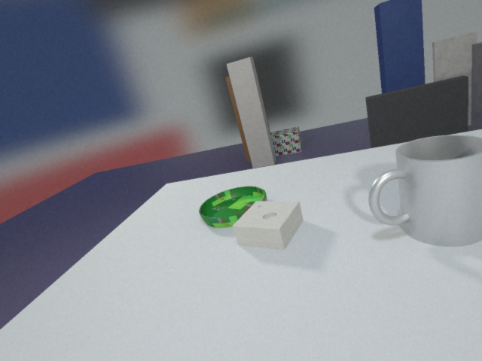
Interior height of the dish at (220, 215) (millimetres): 16 mm
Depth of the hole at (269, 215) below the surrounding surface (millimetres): 3 mm
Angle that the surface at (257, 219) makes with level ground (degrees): 0 deg
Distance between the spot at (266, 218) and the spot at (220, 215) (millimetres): 120 mm
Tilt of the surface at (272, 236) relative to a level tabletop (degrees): 90 deg
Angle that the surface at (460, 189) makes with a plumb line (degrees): 0 deg
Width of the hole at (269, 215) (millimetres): 18 mm
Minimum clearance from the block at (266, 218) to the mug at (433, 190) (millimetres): 94 mm
